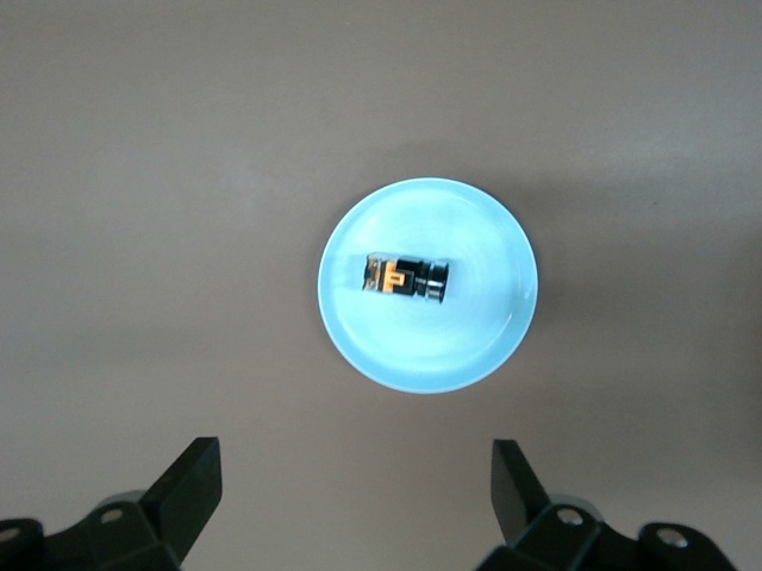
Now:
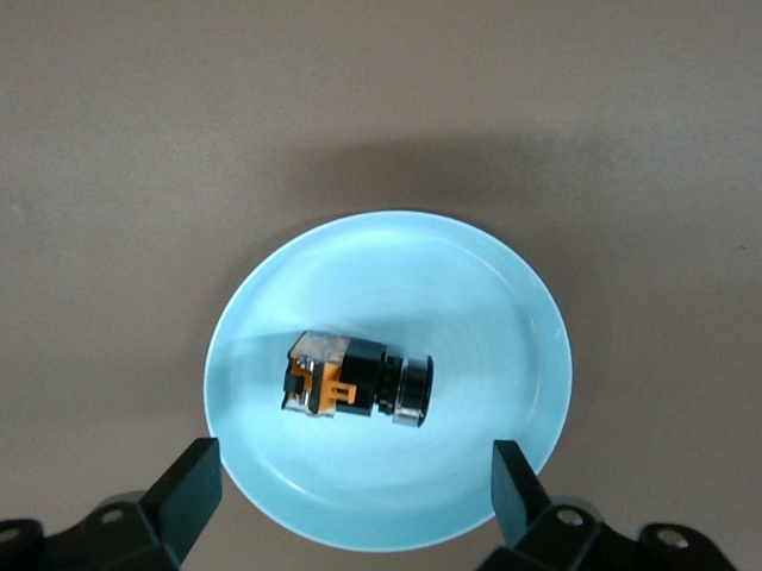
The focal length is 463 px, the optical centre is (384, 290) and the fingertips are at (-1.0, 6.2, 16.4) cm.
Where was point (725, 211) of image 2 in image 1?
[642, 179]
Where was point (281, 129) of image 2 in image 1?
[364, 135]
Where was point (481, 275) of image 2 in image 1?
[481, 219]
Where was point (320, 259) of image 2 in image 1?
[386, 208]
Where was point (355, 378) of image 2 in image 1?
[404, 270]
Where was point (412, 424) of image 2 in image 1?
[436, 301]
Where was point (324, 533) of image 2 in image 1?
[377, 373]
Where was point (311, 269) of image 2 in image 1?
[380, 214]
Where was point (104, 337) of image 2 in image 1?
[262, 252]
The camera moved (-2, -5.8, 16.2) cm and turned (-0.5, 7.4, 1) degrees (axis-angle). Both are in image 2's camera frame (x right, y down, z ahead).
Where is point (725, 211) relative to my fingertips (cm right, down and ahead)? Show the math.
Match in image 1: (642, 179)
Lens distortion: small
Without the rotation = (642, 179) rotated by (0.5, -7.4, -1) degrees = (567, 178)
Parallax in x = 567 - 725 = -158 px
Pixels from centre = 567 - 384 = 183 px
Depth = (focal length * move right - pixels from centre * move ahead) / parallax = (463 * (-2) - 183 * 16.2) / (-158) = (-926 - 2964.6) / (-158) = -3890.6 / (-158) = 24.6 cm
Right of the camera ~ 18.3 cm
Down from the camera ~ -4.3 cm
Offset = (right, down, depth) - fingertips = (18.3, -4.3, 24.6) - (-1.0, 6.2, 16.4) = (19.3, -10.5, 8.2) cm
Would closing now pinch that exact spot? no
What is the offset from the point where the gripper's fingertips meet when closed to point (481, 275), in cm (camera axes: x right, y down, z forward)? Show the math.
Match in image 1: (481, 219)
Lens distortion: small
Without the rotation = (481, 219) rotated by (0.5, -7.4, -1) degrees = (419, 215)
Parallax in x = 419 - 481 = -62 px
Pixels from centre = 419 - 384 = 35 px
Depth = (focal length * move right - pixels from centre * move ahead) / parallax = (463 * (-2) - 35 * 16.2) / (-62) = (-926 - 567) / (-62) = -1493 / (-62) = 24.1 cm
Right of the camera = (x - centre x) * depth / focal length = (481 - 384) * 24.1 / 463 = 5.0 cm
Down from the camera = (y - centre y) * depth / focal length = (275 - 290) * 24.1 / 463 = -0.8 cm
Offset = (right, down, depth) - fingertips = (5.0, -0.8, 24.1) - (-1.0, 6.2, 16.4) = (6.0, -7.0, 7.7) cm
Would closing now pinch that exact spot? no
